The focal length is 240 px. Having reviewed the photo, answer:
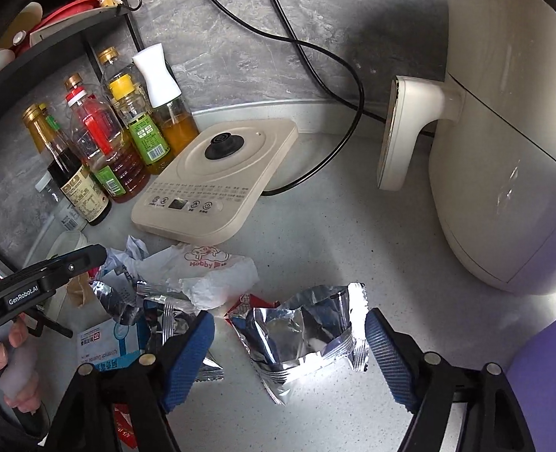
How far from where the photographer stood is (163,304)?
15.1cm

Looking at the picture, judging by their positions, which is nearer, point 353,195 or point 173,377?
point 173,377

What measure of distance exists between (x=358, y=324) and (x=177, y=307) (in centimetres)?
12.3

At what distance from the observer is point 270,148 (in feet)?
0.931

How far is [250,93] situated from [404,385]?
395mm

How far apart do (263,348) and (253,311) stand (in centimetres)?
2.1

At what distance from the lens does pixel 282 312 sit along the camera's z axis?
0.131 metres

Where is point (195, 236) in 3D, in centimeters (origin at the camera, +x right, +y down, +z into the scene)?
(-7.8, 0.9, 21.6)

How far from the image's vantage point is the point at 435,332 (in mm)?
139

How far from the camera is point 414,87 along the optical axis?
0.423 feet

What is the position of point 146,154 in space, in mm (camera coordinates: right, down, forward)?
(-215, -122, 337)

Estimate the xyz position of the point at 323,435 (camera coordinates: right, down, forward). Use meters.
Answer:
(0.029, 0.140, 0.112)

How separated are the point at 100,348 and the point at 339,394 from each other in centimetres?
21.9

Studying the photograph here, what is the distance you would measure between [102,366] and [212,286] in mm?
148

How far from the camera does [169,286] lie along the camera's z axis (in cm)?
16.1

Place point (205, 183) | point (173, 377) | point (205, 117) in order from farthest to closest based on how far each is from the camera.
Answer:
point (205, 117)
point (205, 183)
point (173, 377)

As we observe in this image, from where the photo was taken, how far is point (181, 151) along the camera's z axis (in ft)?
1.216

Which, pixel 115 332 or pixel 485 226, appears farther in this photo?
pixel 115 332

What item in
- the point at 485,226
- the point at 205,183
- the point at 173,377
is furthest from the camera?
the point at 205,183

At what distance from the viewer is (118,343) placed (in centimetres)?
16.1

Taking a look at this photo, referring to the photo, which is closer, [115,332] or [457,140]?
[457,140]

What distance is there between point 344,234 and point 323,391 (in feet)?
0.452

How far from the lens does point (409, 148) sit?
0.552 ft
